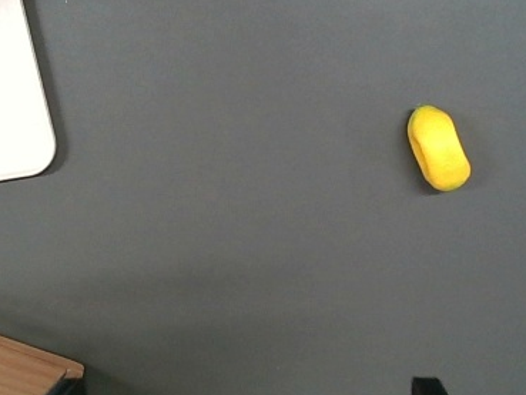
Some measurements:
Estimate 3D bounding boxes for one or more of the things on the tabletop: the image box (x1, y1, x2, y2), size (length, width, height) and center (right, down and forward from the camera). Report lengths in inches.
- yellow foam object: [408, 106, 470, 191], [3.0, 1.6, 2.1], [6.4, -1.9, 20.4] in

